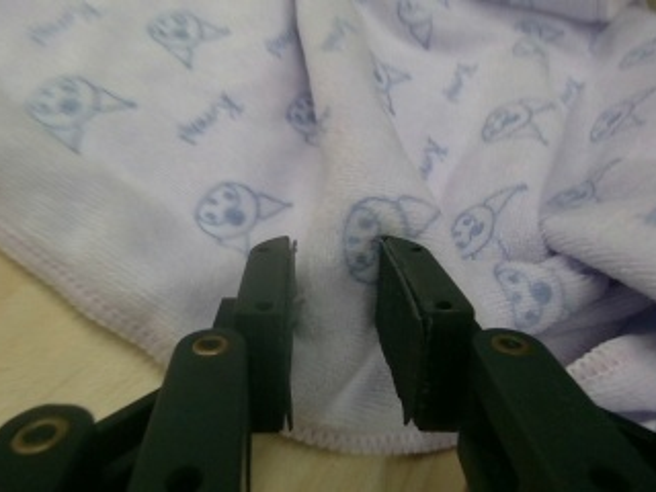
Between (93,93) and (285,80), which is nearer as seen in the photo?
(93,93)

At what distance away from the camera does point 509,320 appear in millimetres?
117

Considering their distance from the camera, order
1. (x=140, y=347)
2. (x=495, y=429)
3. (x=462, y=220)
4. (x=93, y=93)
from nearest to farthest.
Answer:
(x=495, y=429)
(x=140, y=347)
(x=93, y=93)
(x=462, y=220)

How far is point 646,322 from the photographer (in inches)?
4.79

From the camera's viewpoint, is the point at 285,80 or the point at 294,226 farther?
the point at 285,80

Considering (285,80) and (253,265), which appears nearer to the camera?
(253,265)

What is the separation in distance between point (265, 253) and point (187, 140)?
45 mm

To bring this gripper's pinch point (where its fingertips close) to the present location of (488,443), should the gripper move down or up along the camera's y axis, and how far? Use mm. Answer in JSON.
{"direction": "down", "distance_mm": 22}

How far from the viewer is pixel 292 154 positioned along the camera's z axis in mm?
131

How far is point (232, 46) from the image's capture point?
5.65 inches

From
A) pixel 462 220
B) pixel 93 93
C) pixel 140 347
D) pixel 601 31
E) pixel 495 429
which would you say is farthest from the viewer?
pixel 601 31

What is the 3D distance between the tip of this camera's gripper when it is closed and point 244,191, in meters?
0.03

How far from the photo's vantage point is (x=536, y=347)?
7.1 cm

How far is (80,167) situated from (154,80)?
0.135 ft

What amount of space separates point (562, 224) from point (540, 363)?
0.08m

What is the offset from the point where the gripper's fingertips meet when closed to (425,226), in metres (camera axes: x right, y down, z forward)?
(0.024, -0.012, 0.000)

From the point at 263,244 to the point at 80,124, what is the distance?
0.06 metres

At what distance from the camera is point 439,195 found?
0.14 metres

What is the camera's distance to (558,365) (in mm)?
67

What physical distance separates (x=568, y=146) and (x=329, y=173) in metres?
0.11

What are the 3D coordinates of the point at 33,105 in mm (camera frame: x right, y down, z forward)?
(-73, -35, 104)

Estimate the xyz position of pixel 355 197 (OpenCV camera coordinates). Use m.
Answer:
(0.006, -0.012, 0.109)

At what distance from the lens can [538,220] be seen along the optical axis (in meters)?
0.14

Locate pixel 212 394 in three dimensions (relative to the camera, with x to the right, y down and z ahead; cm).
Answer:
(-1.5, 2.0, 5.8)

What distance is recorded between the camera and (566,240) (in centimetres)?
12.8

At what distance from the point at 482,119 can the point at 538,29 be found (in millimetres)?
83

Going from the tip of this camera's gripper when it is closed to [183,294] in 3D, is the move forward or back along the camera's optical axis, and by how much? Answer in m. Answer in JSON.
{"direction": "back", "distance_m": 0.021}
